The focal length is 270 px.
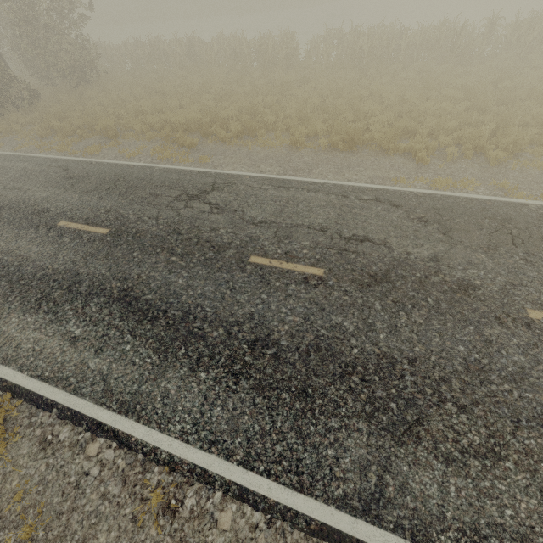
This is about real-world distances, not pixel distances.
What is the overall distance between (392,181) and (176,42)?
2199cm

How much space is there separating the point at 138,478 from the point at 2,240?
754 cm

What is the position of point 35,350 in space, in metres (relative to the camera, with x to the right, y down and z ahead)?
(-4.44, 1.49, 5.10)

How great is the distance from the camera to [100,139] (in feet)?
40.4

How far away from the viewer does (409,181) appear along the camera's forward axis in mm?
7715

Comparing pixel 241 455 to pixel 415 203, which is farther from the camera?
pixel 415 203

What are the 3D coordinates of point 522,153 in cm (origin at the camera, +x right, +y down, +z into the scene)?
(774, -365, 838)

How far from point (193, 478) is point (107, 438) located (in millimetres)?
1517

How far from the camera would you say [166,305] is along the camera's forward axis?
17.8ft

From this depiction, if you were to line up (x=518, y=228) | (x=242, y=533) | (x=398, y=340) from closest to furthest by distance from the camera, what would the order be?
(x=242, y=533) < (x=398, y=340) < (x=518, y=228)

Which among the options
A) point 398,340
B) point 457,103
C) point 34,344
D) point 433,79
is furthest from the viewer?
point 433,79

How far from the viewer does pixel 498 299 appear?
4.79 meters

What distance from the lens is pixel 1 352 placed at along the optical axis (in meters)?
5.16

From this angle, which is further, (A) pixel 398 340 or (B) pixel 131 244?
(B) pixel 131 244

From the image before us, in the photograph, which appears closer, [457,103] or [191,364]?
[191,364]

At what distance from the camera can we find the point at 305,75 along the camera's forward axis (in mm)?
15289

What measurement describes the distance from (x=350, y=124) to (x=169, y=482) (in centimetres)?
1190

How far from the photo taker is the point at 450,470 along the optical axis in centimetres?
338

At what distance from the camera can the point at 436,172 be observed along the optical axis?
26.6 ft

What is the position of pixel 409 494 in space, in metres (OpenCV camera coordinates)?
(1.67, 2.70, 3.29)

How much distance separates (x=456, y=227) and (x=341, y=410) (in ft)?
16.0

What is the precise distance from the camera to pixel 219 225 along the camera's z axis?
6.94 meters

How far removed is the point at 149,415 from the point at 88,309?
9.02 feet
